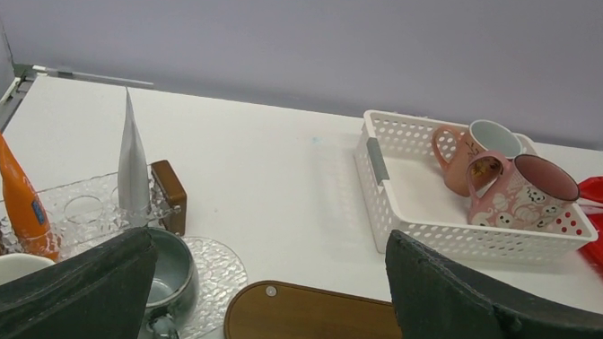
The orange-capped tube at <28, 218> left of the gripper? Yep
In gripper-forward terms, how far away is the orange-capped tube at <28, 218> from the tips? 11.2 cm along the approach axis.
